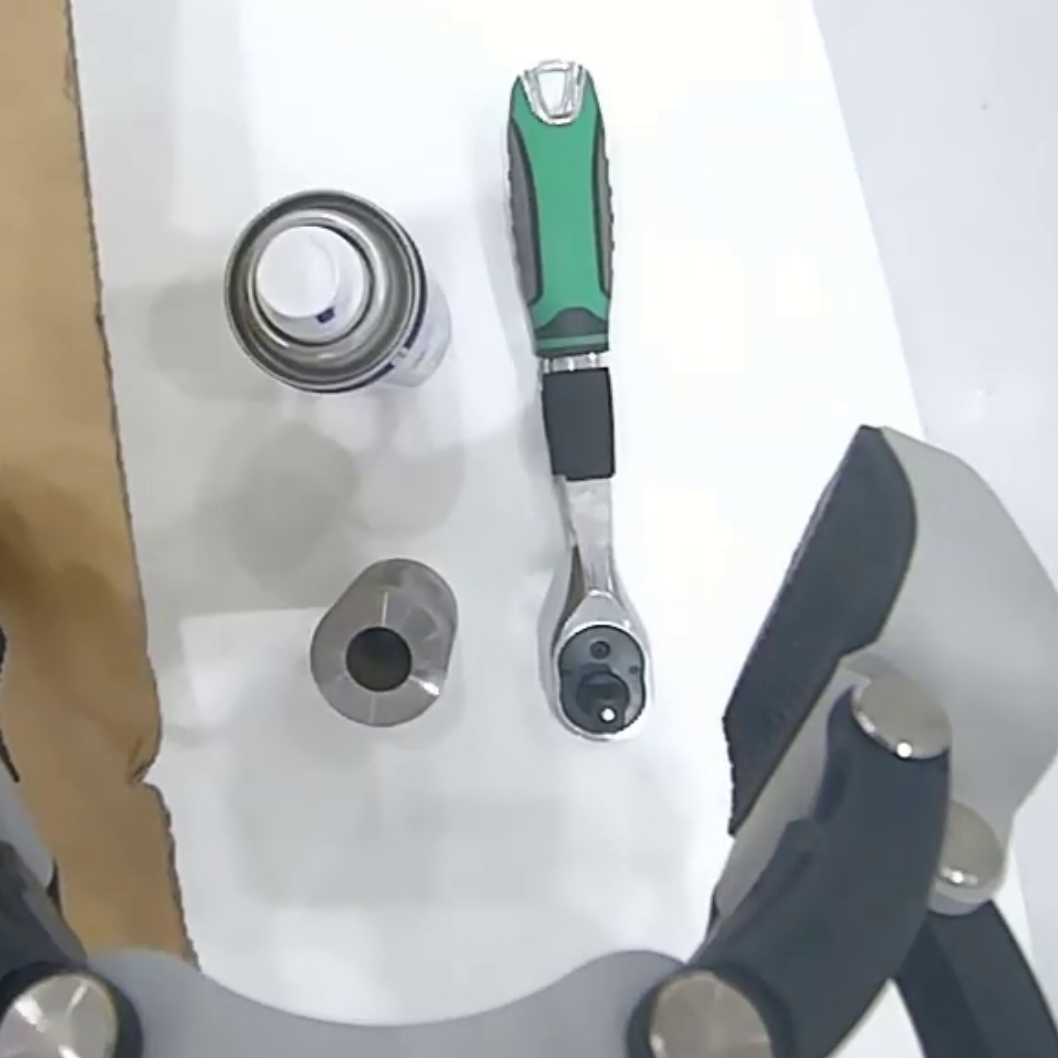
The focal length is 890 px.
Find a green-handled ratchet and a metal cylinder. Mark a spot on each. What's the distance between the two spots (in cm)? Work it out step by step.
Green-handled ratchet: at (563, 223), depth ≈ 25.1 cm
Metal cylinder: at (384, 645), depth ≈ 23.8 cm
Gap across the image ≈ 12.6 cm
Depth gap = 25.1 − 23.8 = 1.3 cm
Distance = √(gap across the image² + depth gap²) = √(12.6² + 1.3²) = 12.7 cm
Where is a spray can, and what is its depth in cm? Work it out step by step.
Location: (335, 304)
Opposite edges: (225, 302), (428, 280)
Size in the image = √((428 − 225)² + (302 − 280)²) = 204 px
Actual size ≈ 4.5 cm
Depth = focal length × actual size ÷ size in the image = 890 × 4.5 ÷ 204 = 19.6 cm
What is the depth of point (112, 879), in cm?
13.5
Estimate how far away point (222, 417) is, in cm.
29.2
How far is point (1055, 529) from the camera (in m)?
0.843
